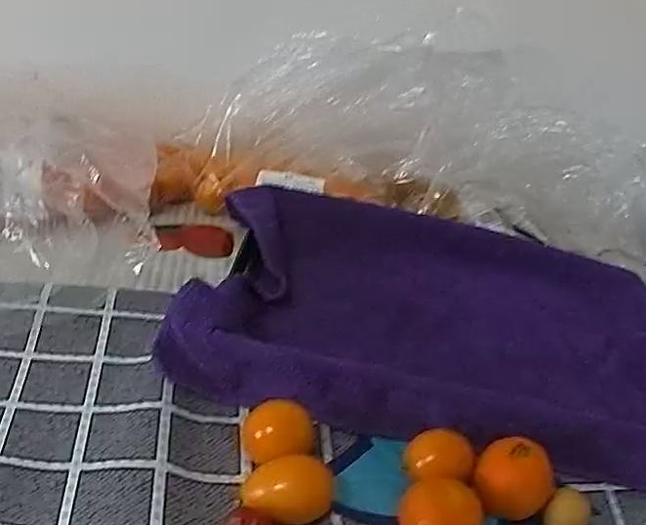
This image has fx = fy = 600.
Please compare the surface at x=47, y=208 and the surface at x=230, y=141 and say which is nearer to the camera.
The surface at x=47, y=208.
Please compare the surface at x=234, y=165 and the surface at x=124, y=513 and say which is nearer to the camera.
The surface at x=124, y=513.
Please compare the surface at x=133, y=74 and the surface at x=499, y=297 and say which is nearer to the camera.
The surface at x=499, y=297.
